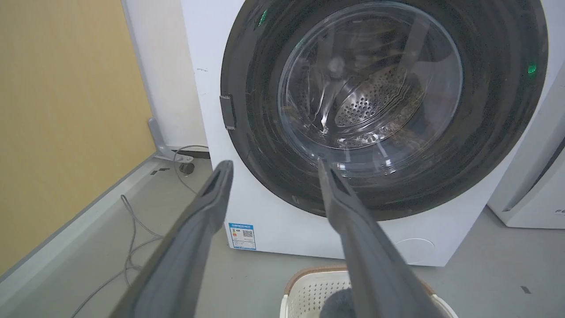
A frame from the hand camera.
A string stretched from point (455, 170) to point (406, 220) would measure 17.8 centimetres.
From the lens, point (406, 220) is about 49.4 centimetres away.
Looking through the camera, point (498, 81) is about 29.7 centimetres away.
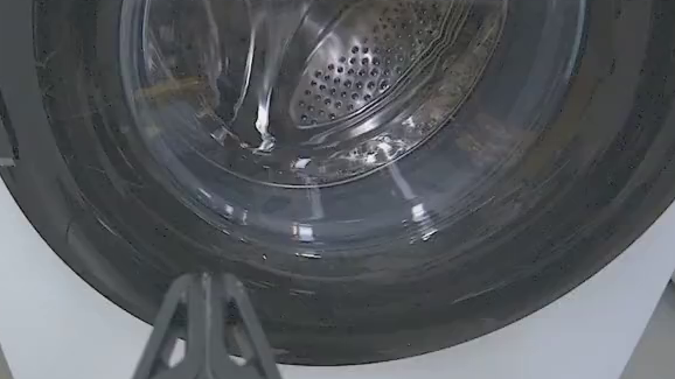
A string stretched from point (75, 372) to point (342, 233) would measure 28.6 centimetres.
From the lens, point (228, 244) is about 45.0 centimetres away.
Looking through the camera, point (161, 97) is about 41.7 centimetres away.
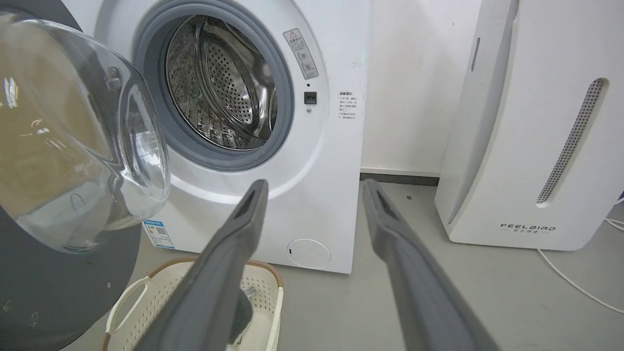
A string stretched from point (525, 89) to point (372, 327) would measure 60.6 centimetres.
From the lens, point (384, 146) is about 95.6 centimetres away.
Looking through the camera, point (372, 327) is about 54.1 centimetres away.
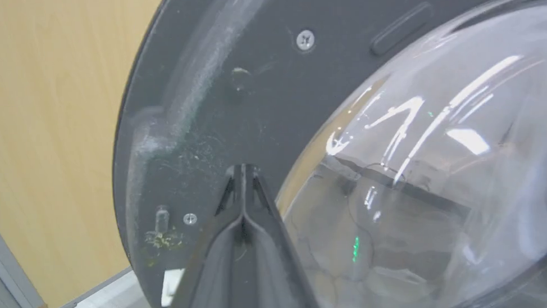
A string stretched from point (13, 25) to point (35, 290) would measure 40.7 centimetres.
From the lens, point (35, 290) is about 40.4 centimetres away.
Looking through the camera, point (4, 239) is about 34.5 centimetres away.
